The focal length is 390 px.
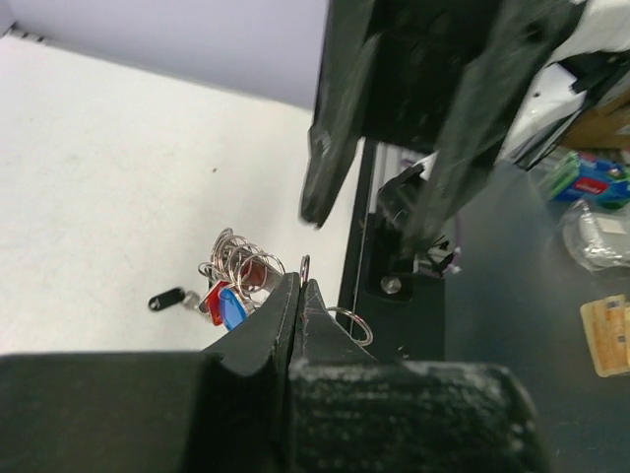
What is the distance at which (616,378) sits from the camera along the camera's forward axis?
0.567m

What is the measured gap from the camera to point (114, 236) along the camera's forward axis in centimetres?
55.2

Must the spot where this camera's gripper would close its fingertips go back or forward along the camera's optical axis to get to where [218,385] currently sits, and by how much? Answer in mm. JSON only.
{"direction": "back", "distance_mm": 109}

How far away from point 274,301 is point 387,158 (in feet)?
2.134

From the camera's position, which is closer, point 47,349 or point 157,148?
point 47,349

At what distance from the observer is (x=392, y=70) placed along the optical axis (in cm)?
15.9

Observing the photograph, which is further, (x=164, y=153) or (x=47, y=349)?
(x=164, y=153)

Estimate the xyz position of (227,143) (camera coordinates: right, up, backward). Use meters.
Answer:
(-0.148, 0.170, -0.674)

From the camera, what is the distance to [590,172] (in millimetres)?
675

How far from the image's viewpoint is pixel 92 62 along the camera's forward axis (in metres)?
0.721

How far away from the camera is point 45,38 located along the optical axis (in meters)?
0.760

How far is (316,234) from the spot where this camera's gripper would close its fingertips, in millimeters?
461

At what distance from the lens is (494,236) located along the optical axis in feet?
2.186

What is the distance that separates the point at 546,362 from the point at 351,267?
318 mm

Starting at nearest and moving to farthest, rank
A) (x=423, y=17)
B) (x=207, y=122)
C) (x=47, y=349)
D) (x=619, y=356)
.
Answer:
1. (x=423, y=17)
2. (x=47, y=349)
3. (x=619, y=356)
4. (x=207, y=122)

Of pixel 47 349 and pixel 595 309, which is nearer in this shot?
pixel 47 349

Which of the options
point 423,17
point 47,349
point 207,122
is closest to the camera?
point 423,17

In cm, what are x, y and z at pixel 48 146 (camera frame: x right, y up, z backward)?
(-42.2, 15.1, -61.0)

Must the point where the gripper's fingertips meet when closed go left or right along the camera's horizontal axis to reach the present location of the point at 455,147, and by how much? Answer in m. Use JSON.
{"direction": "right", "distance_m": 0.053}

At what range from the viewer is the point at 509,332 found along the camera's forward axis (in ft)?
1.895

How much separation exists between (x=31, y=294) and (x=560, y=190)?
0.863 metres

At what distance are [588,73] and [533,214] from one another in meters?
0.352

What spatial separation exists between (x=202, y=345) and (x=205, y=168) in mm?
294

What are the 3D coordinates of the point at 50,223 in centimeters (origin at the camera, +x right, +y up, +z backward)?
(-37.4, 2.5, -54.6)

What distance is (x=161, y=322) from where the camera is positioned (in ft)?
1.647

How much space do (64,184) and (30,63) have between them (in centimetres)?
29.5

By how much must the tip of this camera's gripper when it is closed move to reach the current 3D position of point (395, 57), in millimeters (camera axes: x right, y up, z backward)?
(38, 91, -6)
